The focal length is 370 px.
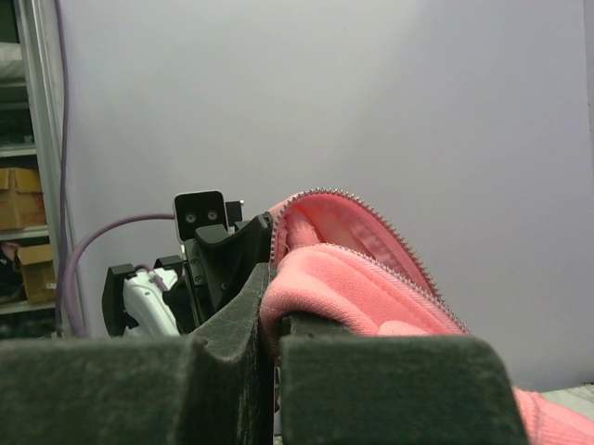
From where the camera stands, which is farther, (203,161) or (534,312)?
(534,312)

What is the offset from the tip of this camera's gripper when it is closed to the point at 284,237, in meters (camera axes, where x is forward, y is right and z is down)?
(0.020, -0.001, -0.014)

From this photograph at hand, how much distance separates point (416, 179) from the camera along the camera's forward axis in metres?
0.702

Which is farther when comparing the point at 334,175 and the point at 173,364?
the point at 334,175

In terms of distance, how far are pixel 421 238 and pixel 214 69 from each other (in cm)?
50.0

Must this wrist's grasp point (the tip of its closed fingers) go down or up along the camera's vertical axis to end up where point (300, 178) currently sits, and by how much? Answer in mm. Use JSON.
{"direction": "up", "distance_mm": 106}

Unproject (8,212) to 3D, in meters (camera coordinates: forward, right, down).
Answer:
(1.787, -1.448, -0.062)

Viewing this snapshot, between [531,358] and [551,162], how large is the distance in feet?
1.344

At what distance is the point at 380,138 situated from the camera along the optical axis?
688mm

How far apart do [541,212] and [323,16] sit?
582 millimetres

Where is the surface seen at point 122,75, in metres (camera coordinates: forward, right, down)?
(0.626, -0.309, -0.260)

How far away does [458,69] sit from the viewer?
695 millimetres

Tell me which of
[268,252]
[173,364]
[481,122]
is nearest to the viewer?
[173,364]

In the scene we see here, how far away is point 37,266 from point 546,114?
216.6 cm

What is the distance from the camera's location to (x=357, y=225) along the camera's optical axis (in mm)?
182

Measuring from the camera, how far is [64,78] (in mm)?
610

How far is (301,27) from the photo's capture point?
65.6cm

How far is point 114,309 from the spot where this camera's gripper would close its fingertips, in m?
0.402

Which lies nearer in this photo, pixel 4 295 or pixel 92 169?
pixel 92 169

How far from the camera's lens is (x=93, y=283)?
0.640 meters

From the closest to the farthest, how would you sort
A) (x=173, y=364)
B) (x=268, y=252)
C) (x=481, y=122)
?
(x=173, y=364)
(x=268, y=252)
(x=481, y=122)

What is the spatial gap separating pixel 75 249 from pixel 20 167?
5.583 feet

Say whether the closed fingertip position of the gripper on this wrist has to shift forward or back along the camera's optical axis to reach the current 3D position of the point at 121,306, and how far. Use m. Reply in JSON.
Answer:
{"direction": "forward", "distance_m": 0.314}

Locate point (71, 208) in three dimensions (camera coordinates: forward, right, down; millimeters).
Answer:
(629, -398, -30)

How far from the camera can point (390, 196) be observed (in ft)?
2.293

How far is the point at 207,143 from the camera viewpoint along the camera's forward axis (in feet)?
2.138

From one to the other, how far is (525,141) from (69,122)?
857mm
